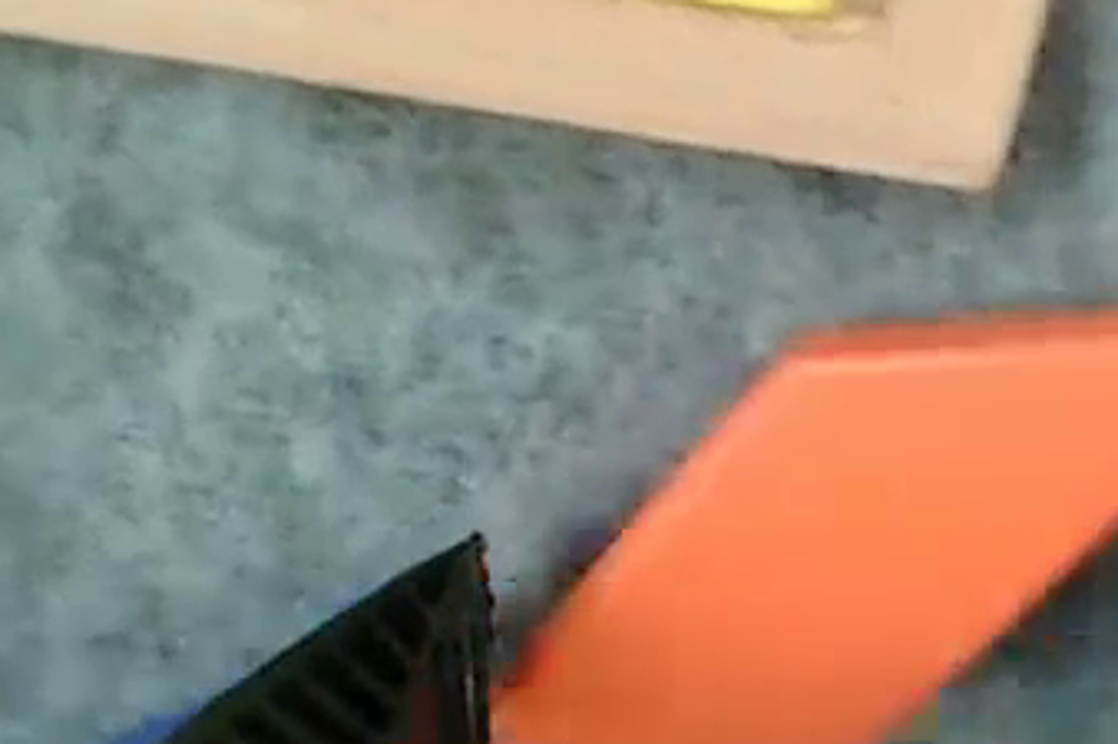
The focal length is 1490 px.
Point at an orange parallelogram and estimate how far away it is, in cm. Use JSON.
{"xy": [881, 534], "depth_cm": 10.9}
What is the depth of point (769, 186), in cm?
11.1
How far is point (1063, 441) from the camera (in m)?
0.10
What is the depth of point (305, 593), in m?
0.13
